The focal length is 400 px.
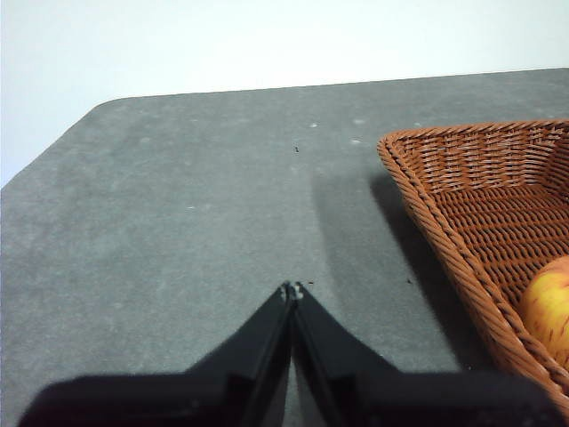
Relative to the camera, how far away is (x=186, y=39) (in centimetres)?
68.7

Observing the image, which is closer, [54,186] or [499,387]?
[499,387]

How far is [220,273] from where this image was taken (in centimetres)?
31.7

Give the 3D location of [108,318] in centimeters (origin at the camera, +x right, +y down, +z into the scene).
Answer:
(-12.8, 7.3, 28.3)

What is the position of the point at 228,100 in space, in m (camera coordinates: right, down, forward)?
(-0.107, -0.196, 0.696)

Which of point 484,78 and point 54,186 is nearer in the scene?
point 54,186

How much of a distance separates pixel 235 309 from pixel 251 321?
0.620ft

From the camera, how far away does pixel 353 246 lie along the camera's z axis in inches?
13.26

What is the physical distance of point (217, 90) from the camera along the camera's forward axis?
735mm

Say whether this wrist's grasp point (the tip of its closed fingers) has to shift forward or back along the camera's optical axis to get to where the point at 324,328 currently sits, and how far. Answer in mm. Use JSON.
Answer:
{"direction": "back", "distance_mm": 25}

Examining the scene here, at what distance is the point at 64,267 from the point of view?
0.333 metres

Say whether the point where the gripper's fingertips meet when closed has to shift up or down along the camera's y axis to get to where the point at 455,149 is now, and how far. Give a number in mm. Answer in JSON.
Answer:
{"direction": "up", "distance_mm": 90}

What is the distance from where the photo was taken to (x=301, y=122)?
0.586m

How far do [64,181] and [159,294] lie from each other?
0.248m

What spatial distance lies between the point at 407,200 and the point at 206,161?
0.281 meters

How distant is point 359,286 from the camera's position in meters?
0.298

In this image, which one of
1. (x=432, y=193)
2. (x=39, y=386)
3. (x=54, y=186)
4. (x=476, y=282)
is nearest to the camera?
(x=476, y=282)

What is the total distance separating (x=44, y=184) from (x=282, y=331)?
45.6cm

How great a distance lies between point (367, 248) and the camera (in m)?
0.334

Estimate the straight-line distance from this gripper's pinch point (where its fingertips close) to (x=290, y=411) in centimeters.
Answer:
12.5

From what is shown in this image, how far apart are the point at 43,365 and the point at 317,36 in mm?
633

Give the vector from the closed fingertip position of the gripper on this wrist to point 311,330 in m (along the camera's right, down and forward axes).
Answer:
(0.004, -0.002, -0.027)

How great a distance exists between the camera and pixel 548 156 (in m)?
0.377

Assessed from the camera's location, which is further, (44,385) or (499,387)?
(44,385)

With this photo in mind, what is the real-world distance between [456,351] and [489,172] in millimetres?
204

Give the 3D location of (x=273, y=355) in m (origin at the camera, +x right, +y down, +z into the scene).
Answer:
(-0.004, 0.032, 0.093)

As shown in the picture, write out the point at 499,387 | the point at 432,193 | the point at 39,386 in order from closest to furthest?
the point at 499,387 < the point at 39,386 < the point at 432,193
